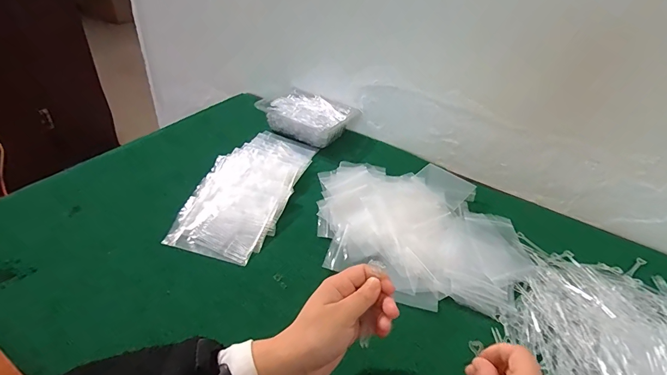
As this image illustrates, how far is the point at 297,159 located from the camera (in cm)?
64.4

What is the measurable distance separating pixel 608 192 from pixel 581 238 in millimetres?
81

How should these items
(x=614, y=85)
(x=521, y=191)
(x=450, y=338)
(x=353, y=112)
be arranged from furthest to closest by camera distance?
1. (x=353, y=112)
2. (x=521, y=191)
3. (x=614, y=85)
4. (x=450, y=338)

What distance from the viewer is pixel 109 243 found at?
0.49m

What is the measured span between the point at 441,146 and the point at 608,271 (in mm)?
314

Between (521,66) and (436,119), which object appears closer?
(521,66)

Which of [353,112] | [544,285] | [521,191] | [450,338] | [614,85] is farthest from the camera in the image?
[353,112]

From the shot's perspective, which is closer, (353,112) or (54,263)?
(54,263)

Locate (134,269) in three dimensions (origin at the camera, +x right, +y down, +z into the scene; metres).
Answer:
(-0.248, 0.102, 0.462)

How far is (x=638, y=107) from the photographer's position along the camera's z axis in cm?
52.9

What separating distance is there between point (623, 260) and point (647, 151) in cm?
16.2

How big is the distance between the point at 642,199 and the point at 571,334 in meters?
0.27

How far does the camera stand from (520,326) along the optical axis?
1.418 feet

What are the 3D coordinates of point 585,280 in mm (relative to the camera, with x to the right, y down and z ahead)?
(329, 122, 485)

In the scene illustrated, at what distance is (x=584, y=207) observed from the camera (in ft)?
1.95

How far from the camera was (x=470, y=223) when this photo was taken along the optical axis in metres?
0.55

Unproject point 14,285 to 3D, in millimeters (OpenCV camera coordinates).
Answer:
(-367, 113, 428)

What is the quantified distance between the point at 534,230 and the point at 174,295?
54.3cm

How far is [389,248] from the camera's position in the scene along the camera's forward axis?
50.8 cm

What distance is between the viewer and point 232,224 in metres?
0.51

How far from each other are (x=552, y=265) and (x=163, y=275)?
0.52m

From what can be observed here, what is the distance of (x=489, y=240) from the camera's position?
0.54 m

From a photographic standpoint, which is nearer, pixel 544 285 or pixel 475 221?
pixel 544 285
